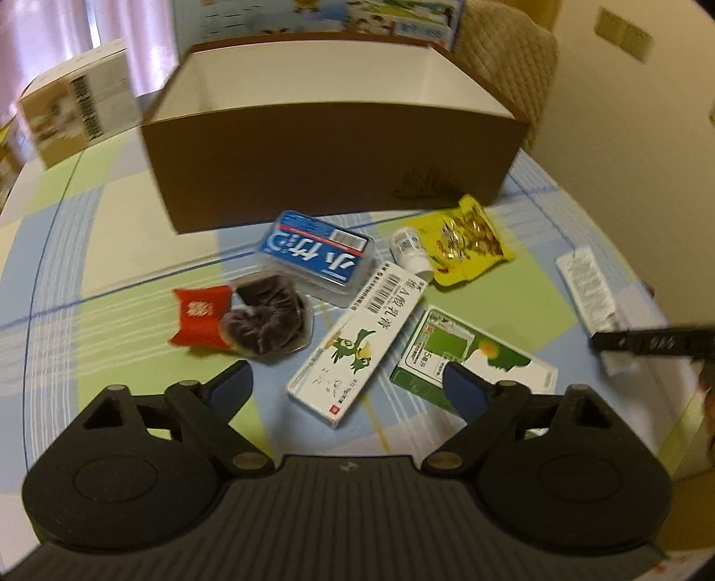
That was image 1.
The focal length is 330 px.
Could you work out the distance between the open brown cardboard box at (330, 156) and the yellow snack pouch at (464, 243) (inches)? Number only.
5.6
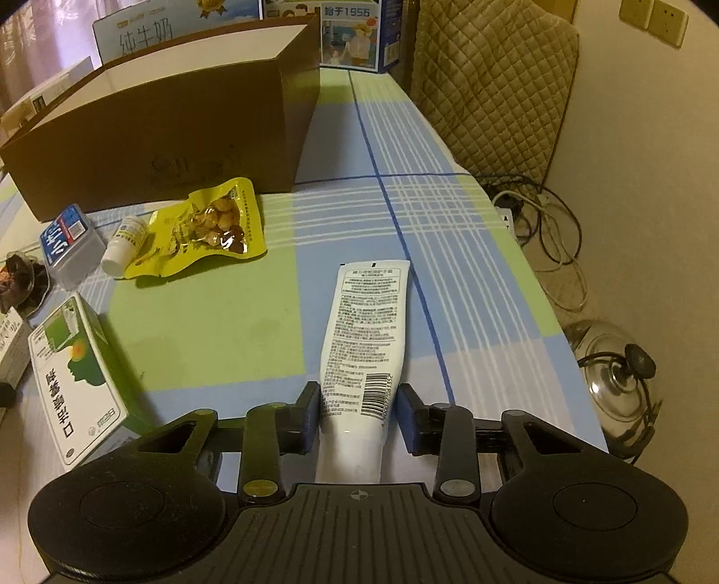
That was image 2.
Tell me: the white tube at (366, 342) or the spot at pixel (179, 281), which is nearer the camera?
white tube at (366, 342)
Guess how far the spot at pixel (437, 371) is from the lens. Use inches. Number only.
7.1
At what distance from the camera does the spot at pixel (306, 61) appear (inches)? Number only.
10.3
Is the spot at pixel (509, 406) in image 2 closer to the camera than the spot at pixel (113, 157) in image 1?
yes
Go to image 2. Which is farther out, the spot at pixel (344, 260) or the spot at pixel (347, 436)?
spot at pixel (344, 260)
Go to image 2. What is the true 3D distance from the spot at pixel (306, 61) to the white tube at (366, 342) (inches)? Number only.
11.3
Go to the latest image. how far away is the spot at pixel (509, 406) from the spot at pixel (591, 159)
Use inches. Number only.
28.4
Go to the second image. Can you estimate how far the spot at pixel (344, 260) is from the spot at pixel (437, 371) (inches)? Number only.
3.8
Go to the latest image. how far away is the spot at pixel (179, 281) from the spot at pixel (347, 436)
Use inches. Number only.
6.5
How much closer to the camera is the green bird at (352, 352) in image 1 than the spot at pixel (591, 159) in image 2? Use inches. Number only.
14.3
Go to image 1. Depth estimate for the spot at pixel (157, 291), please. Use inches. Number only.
9.8
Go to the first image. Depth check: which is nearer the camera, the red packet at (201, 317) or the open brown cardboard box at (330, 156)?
red packet
